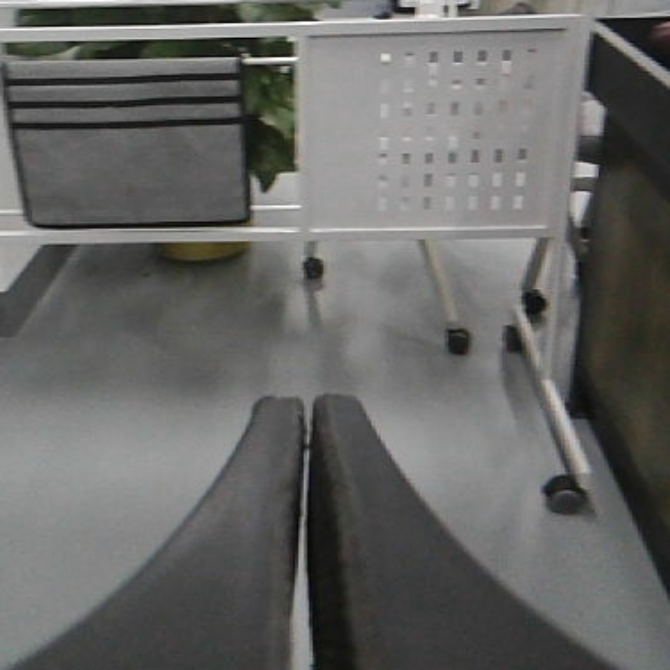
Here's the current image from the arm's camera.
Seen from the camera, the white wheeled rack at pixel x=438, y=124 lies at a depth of 1.50 meters.
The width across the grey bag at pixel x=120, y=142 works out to 0.40 meters.
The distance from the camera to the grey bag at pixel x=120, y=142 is 1.52 meters.
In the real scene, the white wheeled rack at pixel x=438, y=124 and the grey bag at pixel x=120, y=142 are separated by 0.54 meters, point to point.
